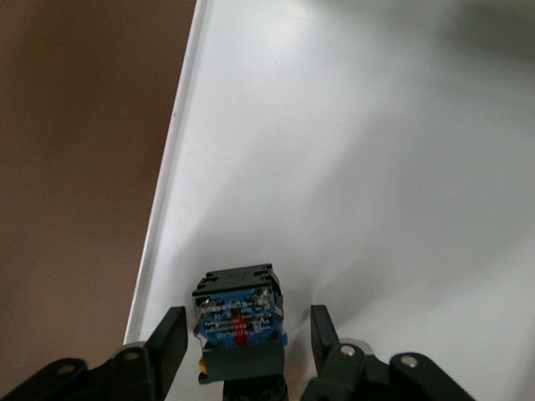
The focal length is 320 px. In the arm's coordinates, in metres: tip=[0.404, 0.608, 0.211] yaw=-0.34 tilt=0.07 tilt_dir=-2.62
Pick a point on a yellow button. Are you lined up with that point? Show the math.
Yellow button: at (237, 312)
Spot straight below the gripper: (248, 319)
Offset right in the picture ~ -0.001 m
Offset up in the picture ~ 0.019 m
Picture right, in the arm's axes = (cos(yaw), sin(yaw)) = (cos(-0.34), sin(-0.34)) = (0.943, -0.333)
Picture up, in the arm's axes = (-sin(yaw), cos(yaw)) = (0.333, 0.943)
Move = offset right * picture right + offset up * picture up = -0.001 * (0.943, -0.333) + 0.019 * (0.333, 0.943) = (0.005, 0.018) m
New position = tip + move = (0.404, 0.608) + (0.005, 0.018) = (0.409, 0.626) m
Distance to move = sqrt(0.005**2 + 0.018**2) = 0.019 m
Lined up (within 0.02 m)? 0.019 < 0.02, so yes
